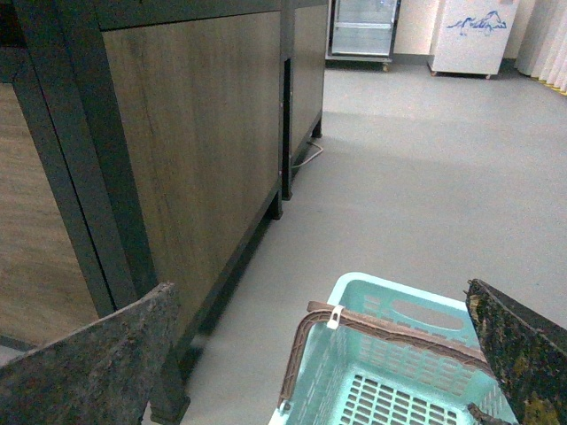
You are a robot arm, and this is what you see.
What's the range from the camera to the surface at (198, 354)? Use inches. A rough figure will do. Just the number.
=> 27
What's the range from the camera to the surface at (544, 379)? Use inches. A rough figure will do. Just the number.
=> 3
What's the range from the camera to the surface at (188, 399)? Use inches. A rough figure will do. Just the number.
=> 24
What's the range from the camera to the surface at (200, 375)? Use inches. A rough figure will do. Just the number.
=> 25
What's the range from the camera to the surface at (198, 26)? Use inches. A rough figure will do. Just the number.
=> 19
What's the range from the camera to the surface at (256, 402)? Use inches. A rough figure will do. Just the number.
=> 24
